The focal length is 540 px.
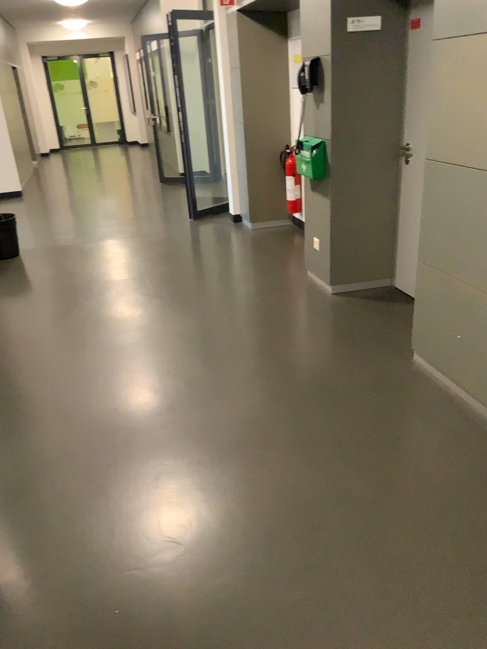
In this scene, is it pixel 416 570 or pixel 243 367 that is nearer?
pixel 416 570

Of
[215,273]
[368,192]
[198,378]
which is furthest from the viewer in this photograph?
[215,273]

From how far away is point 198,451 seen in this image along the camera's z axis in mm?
2383

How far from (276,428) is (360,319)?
4.30 feet

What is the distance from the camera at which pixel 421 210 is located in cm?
261

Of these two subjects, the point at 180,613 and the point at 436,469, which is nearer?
the point at 180,613

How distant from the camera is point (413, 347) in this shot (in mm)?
2883

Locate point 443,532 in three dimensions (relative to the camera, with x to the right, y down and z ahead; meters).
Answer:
(0.70, 0.75, 1.87)

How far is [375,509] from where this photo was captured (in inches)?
78.3

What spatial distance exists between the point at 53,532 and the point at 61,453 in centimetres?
49

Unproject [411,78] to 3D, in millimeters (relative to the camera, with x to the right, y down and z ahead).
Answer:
(1043, -1478, 3326)

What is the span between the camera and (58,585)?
1779 millimetres

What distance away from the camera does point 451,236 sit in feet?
7.98

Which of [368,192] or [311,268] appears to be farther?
[311,268]

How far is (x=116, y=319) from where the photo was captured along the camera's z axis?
12.5ft

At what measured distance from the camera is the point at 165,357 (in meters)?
3.23

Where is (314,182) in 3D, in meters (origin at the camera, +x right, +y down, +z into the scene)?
(0.51, -0.95, 3.78)

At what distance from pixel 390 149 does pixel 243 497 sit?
8.45 feet

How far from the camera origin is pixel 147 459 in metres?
2.36

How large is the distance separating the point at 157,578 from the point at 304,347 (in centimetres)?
174

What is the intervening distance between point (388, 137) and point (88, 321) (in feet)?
7.91

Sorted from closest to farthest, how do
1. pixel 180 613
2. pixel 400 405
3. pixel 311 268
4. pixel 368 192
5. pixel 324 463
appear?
pixel 180 613 → pixel 324 463 → pixel 400 405 → pixel 368 192 → pixel 311 268

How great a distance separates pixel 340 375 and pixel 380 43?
6.91ft
